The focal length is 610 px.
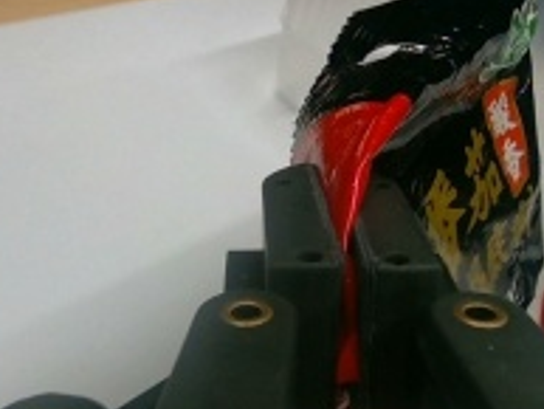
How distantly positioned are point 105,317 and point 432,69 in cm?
18.8

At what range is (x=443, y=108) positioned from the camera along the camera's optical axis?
0.409 feet

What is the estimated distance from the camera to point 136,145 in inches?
13.63

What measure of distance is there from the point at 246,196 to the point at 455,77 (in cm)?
21.7

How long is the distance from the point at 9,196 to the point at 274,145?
151mm

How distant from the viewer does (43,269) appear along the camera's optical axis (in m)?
0.271

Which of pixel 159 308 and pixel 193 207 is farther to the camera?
pixel 193 207

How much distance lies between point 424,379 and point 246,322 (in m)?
0.027

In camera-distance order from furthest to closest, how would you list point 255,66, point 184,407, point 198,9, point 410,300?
1. point 198,9
2. point 255,66
3. point 410,300
4. point 184,407

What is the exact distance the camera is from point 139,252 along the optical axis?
11.39 inches

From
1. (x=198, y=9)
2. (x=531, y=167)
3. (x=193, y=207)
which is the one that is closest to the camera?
(x=531, y=167)

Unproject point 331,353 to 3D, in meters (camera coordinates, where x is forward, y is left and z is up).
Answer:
(0.085, -0.008, -0.021)

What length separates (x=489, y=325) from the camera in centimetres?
7.1

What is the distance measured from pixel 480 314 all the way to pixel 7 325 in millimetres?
219

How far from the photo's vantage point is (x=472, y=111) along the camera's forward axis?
131mm

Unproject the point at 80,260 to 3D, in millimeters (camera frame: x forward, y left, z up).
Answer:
(278, 87, -26)

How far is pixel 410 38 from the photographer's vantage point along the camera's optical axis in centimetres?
11.9

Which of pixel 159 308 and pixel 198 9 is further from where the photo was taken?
pixel 198 9

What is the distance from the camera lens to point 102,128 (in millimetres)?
350

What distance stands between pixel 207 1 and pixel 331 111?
0.411 m

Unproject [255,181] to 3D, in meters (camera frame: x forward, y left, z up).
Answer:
(0.343, 0.009, 0.012)

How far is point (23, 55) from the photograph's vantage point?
38.8 cm

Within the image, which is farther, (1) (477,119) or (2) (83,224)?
(2) (83,224)
